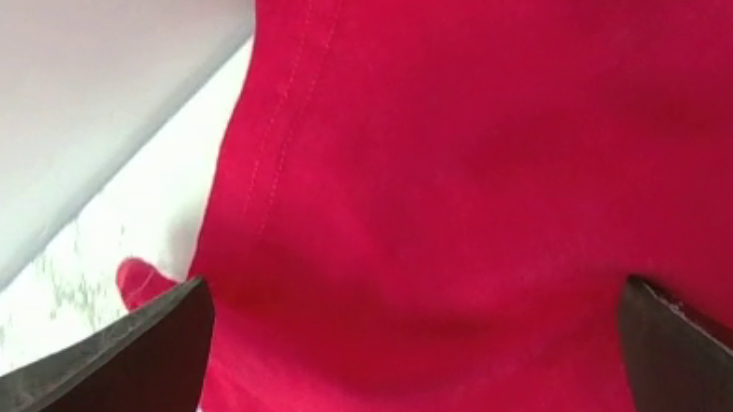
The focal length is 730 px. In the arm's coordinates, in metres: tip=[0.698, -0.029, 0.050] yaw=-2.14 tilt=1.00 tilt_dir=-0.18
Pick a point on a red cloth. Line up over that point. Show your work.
Red cloth: pixel (508, 112)
Where the gripper would land: (468, 291)
Error right in the image ~ 0.010 m
Error up in the image ~ 0.041 m
Image right, in the arm's axes = (cos(yaw), sin(yaw)) = (cos(-2.14), sin(-2.14)) = (-0.539, -0.842)
Image up, in the arm's axes = (-sin(yaw), cos(yaw)) = (0.842, -0.539)
Move = error right * image right + error up * image up = 0.010 * (-0.539, -0.842) + 0.041 * (0.842, -0.539) = (0.029, -0.031) m
New position = tip + move = (0.698, -0.029) + (0.029, -0.031) = (0.727, -0.060) m
Length of the move = sqrt(0.029**2 + (-0.031)**2) = 0.042 m
Lined up before moving (within 0.02 m)? 0.042 >= 0.02, so no
